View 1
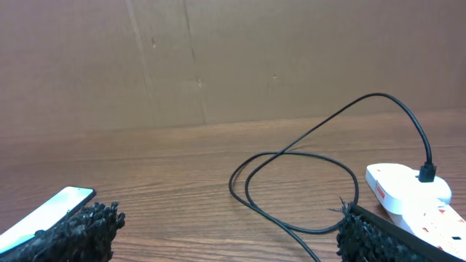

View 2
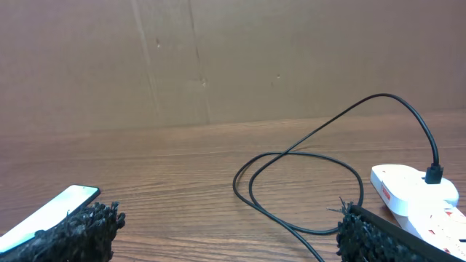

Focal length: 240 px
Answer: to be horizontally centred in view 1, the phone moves right.
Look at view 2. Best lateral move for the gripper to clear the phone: right.
